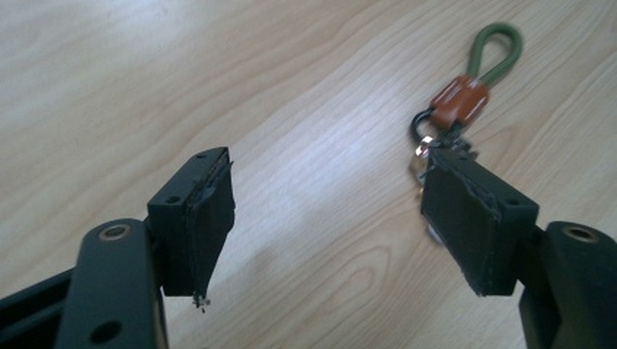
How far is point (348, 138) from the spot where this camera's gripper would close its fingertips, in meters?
0.083

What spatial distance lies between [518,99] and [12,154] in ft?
0.998

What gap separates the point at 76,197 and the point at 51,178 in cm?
1.8

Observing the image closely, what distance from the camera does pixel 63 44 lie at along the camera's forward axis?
0.198 meters

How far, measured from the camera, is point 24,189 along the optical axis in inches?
6.35

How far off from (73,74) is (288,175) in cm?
14.6

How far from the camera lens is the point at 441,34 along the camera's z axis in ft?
0.745

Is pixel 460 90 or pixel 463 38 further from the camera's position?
pixel 463 38

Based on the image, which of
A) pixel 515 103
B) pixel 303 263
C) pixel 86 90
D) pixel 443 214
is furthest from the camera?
pixel 515 103

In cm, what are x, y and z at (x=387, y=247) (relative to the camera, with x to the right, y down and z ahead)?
(4.1, 3.8, 16.4)

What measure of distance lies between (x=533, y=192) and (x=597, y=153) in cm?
5.7

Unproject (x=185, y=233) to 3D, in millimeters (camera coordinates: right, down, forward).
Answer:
(-29, 14, 74)

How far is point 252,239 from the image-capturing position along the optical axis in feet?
0.527

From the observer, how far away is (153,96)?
0.188m

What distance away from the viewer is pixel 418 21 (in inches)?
9.08

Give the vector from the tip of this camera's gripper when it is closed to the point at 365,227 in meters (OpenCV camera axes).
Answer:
(0.026, 0.033, 0.059)

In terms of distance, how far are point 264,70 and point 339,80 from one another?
0.161ft

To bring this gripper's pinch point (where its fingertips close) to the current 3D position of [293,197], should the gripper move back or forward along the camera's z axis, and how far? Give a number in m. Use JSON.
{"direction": "forward", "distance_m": 0.063}

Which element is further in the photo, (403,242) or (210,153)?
(403,242)

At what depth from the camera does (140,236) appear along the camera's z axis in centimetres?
7.0

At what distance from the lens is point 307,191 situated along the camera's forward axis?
0.173 meters

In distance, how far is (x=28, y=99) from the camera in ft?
0.594

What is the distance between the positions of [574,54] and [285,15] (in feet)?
0.694

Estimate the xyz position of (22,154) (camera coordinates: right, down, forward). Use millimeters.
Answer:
(-154, -11, 168)

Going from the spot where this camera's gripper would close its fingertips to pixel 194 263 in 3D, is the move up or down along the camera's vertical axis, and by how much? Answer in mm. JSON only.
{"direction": "down", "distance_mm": 26}

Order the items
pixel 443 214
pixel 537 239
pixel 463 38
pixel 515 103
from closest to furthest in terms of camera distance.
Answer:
pixel 537 239 < pixel 443 214 < pixel 515 103 < pixel 463 38

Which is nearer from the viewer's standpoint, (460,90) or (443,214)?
(443,214)
